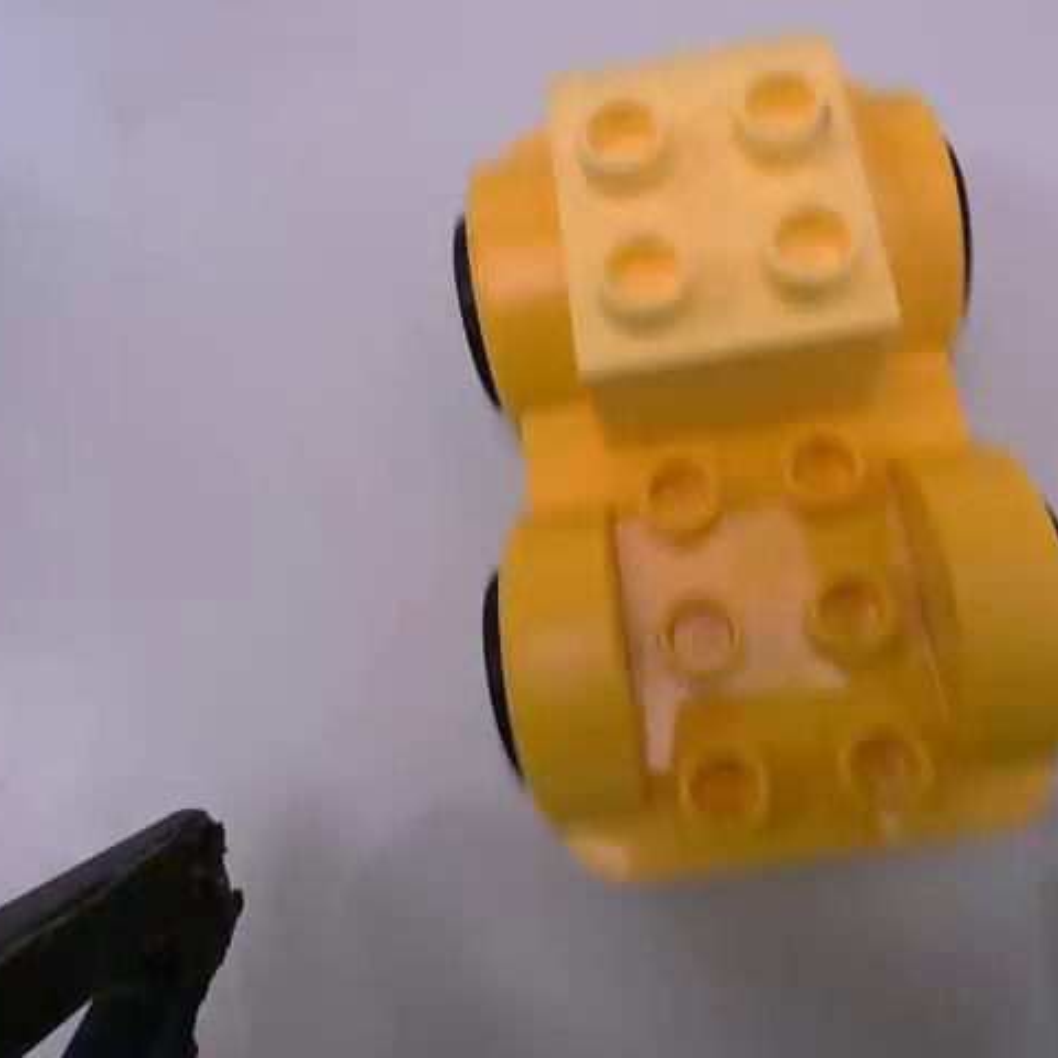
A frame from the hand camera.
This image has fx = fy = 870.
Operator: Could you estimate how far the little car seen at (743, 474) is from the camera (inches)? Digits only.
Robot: 3.8
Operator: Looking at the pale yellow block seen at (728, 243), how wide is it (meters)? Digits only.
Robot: 0.032
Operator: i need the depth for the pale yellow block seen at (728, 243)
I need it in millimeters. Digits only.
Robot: 87
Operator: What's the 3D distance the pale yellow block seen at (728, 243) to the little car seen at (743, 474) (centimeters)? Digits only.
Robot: 2.5
